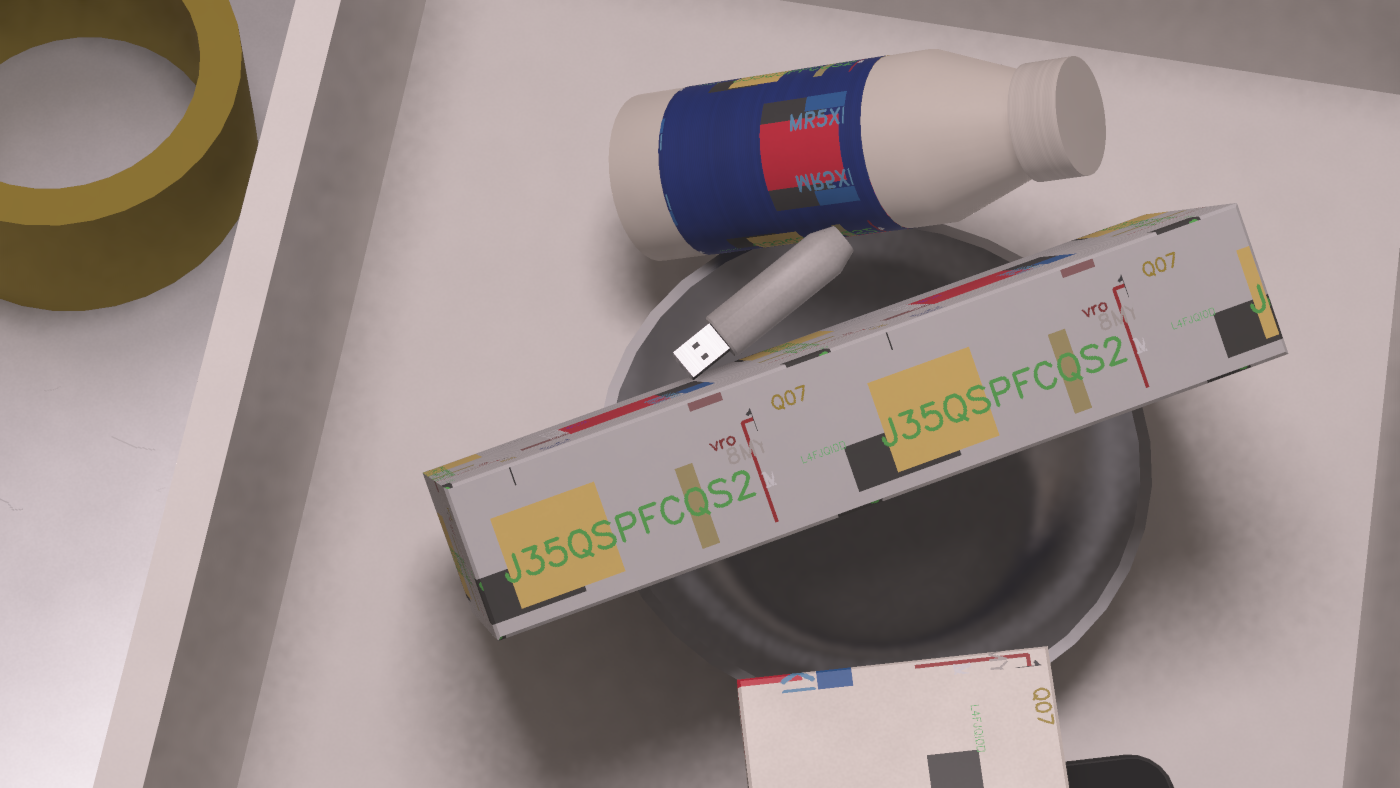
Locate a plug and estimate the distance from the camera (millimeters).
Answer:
[766, 300], 973 millimeters

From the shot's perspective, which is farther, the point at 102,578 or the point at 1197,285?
the point at 102,578

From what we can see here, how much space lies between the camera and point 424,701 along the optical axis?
1.013 metres

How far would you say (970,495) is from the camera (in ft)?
3.400

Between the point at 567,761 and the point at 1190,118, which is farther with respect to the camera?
the point at 1190,118

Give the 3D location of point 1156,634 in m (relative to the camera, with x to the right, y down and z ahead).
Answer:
(0.119, 0.063, 1.023)

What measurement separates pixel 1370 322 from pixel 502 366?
0.772 ft

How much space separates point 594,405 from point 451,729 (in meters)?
0.100

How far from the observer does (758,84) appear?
3.306ft

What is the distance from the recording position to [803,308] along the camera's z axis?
1048 mm

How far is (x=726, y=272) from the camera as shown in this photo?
1.036m

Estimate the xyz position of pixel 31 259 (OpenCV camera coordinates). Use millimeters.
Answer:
(-177, -36, 1040)

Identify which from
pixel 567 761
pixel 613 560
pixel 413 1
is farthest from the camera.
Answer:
pixel 413 1

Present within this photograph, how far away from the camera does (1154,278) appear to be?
3.006ft

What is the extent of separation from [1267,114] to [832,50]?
122 millimetres

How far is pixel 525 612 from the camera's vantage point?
35.42 inches

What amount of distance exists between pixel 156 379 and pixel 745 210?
17.2cm

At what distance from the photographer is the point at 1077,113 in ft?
3.199
